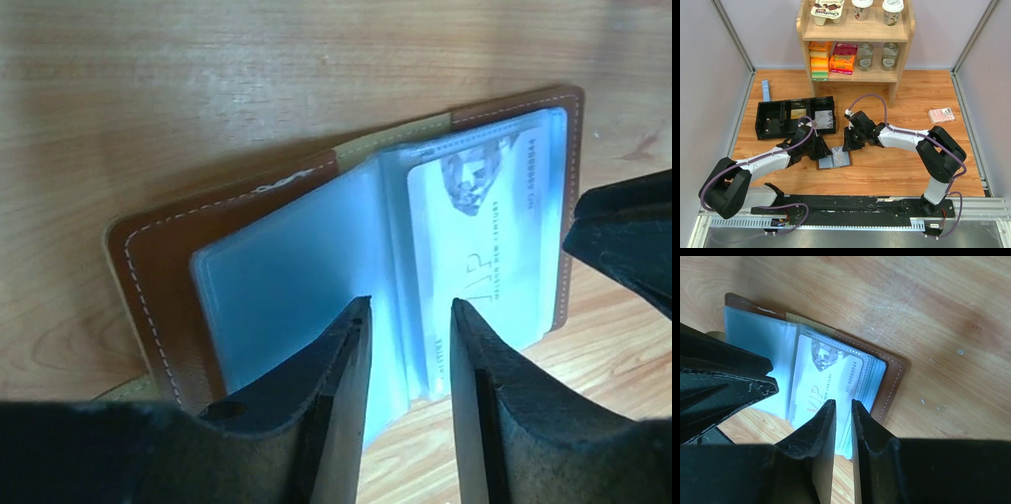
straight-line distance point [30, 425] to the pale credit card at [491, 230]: 15cm
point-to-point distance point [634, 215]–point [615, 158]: 8cm
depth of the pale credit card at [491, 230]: 17cm
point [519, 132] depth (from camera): 16cm
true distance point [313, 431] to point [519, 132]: 13cm
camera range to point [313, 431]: 7cm
